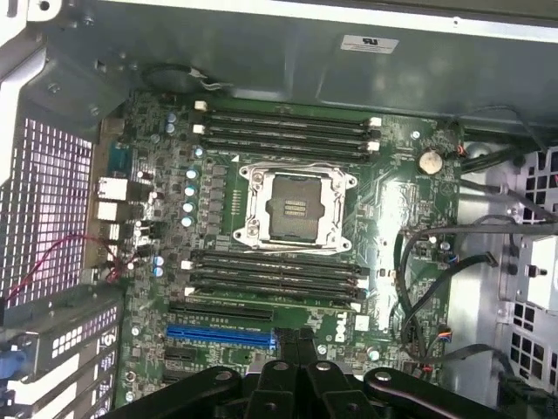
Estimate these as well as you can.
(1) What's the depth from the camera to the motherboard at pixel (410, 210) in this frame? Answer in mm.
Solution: I'd estimate 302 mm.
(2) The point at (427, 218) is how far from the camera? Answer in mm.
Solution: Roughly 302 mm.
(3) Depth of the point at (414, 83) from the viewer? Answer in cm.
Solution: Roughly 23.9 cm.
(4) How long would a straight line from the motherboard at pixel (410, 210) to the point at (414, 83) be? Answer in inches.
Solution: Somewhere around 4.4 in.
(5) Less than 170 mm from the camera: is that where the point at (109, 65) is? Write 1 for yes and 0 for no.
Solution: 0
